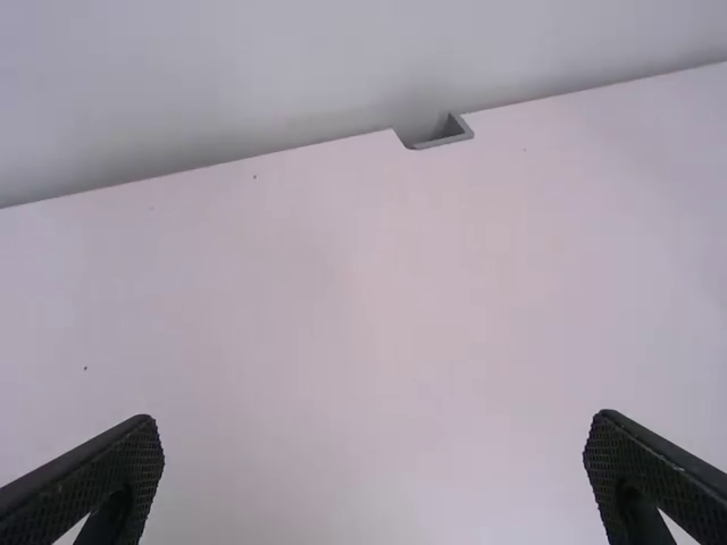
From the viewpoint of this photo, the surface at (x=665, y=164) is 39.3 cm away.
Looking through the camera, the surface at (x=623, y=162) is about 38.7 cm away.
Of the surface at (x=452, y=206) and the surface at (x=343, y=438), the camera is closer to the surface at (x=343, y=438).
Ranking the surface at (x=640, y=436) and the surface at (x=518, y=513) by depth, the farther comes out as the surface at (x=518, y=513).
